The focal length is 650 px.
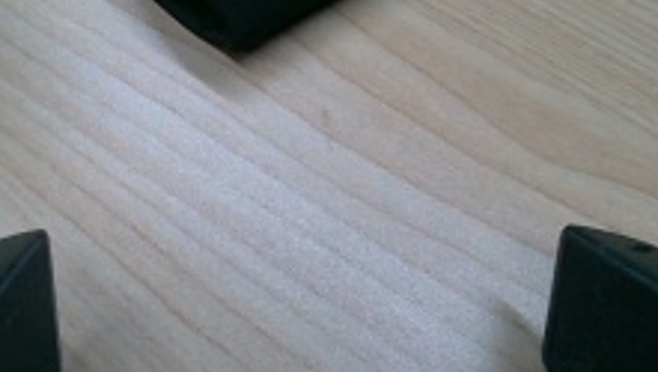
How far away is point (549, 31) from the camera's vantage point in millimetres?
146

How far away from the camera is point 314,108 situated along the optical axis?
0.129m

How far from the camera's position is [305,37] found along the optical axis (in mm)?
139

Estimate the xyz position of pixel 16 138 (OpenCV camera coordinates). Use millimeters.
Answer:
(-60, -9, 118)

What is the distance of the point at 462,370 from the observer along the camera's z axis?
0.341ft

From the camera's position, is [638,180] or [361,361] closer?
[361,361]

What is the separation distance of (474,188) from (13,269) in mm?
82

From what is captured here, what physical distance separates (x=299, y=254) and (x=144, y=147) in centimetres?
3.6

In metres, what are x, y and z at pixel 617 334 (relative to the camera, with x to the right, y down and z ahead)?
(0.034, 0.018, 0.081)

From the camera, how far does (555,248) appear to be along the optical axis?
0.118m

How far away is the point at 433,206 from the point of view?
12.0 cm

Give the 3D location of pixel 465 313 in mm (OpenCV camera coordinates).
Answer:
(22, 21, 109)

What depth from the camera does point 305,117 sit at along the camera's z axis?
0.128 m

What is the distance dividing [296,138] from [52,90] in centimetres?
5.0

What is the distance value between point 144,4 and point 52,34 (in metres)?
0.021

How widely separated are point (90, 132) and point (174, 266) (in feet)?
0.109

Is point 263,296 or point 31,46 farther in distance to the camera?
point 31,46

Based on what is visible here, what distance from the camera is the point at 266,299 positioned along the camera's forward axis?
0.106 meters

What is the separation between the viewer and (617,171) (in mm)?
128
